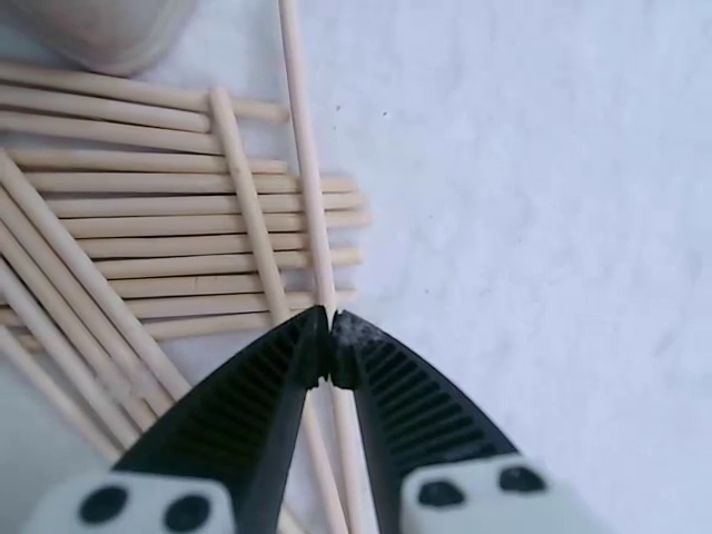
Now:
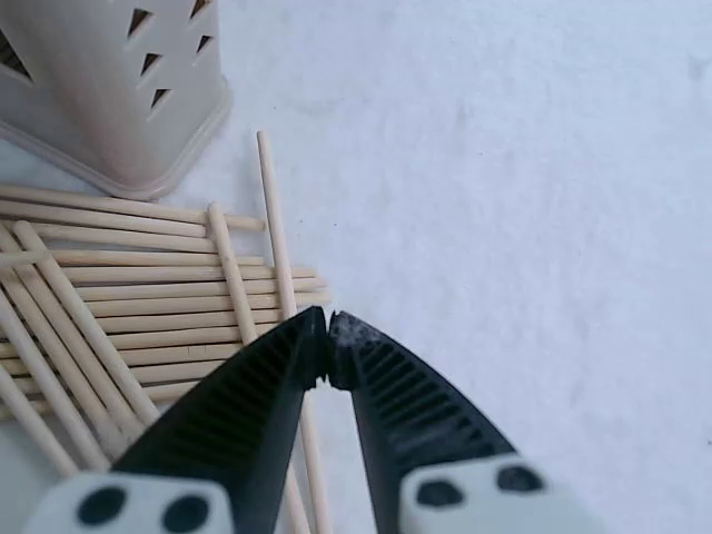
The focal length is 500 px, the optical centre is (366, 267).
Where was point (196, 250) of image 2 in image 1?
[197, 151]
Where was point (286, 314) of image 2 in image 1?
[313, 241]
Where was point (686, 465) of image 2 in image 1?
out of view
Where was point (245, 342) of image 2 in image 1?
[262, 276]
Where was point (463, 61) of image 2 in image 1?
out of view
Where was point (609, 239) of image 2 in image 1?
out of view
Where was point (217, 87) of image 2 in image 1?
out of view
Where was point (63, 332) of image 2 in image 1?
[41, 258]
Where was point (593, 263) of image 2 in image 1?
out of view
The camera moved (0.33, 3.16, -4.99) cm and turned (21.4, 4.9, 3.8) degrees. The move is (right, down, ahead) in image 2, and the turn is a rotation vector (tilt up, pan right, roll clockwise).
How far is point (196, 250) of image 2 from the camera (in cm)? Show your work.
Match in image 1: (197, 151)
Lens distortion: small
Corrected for the turn = (197, 151) rotated by (-21.4, -4.9, -3.8) degrees = (149, 353)
Shift in y = 353 - 250 = 103 px
Pixels from centre = 353 - 267 = 86 px
Depth = (focal length · move down - pixels from centre · move ahead) / shift = (500 · 3.16 - 86 · (-4.99)) / 103 = (1580 - (-429.14)) / 103 = 2009.14 / 103 = 19.5 cm
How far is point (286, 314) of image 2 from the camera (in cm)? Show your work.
Match in image 1: (313, 241)
Lens distortion: small
Corrected for the turn = (313, 241) rotated by (-21.4, -4.9, -3.8) degrees = (269, 440)
Shift in y = 440 - 314 = 126 px
Pixels from centre = 440 - 267 = 173 px
Depth = (focal length · move down - pixels from centre · move ahead) / shift = (500 · 3.16 - 173 · (-4.99)) / 126 = (1580 - (-863.27)) / 126 = 2443.27 / 126 = 19.4 cm
